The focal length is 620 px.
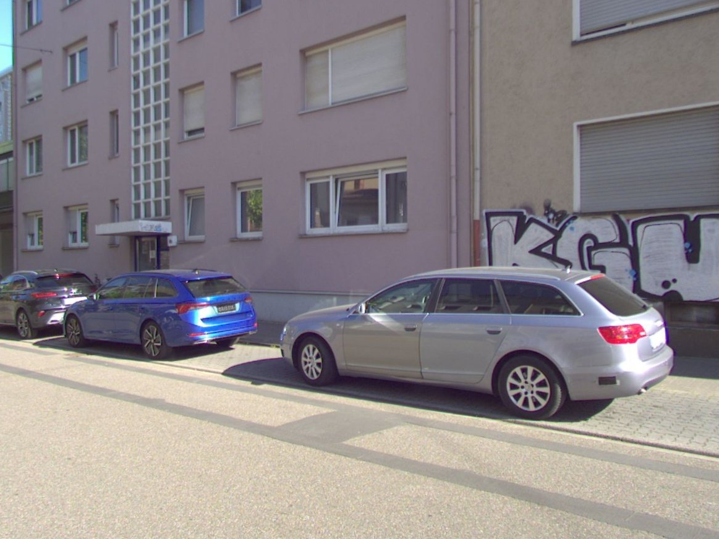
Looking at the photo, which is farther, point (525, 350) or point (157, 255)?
point (157, 255)

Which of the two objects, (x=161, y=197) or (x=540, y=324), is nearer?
(x=540, y=324)

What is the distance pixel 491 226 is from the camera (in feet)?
36.7

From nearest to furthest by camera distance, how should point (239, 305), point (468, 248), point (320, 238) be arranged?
point (239, 305) → point (468, 248) → point (320, 238)

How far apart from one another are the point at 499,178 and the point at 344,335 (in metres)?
4.99

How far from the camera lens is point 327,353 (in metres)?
7.71

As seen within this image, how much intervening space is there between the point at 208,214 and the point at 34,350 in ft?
18.3

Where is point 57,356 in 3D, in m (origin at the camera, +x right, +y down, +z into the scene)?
(-5.56, 1.56, 11.01)

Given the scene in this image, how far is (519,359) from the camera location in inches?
245

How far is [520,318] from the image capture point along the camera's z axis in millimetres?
6308

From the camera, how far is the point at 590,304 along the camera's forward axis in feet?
20.0

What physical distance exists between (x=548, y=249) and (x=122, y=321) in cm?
742

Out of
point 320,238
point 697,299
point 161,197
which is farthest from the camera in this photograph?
point 161,197

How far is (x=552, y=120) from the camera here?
34.6 feet

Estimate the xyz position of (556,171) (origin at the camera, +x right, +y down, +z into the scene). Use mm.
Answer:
(3253, -1594, 10511)

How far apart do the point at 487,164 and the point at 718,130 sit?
349 centimetres

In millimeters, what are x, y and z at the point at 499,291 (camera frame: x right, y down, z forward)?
(1481, 223, 6691)

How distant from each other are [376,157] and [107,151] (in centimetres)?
1064

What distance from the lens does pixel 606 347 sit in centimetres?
590

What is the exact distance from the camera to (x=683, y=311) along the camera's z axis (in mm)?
9572

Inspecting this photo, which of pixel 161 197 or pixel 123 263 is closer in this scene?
pixel 161 197

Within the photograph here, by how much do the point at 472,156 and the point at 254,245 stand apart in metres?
6.01

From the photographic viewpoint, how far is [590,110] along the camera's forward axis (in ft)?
33.4
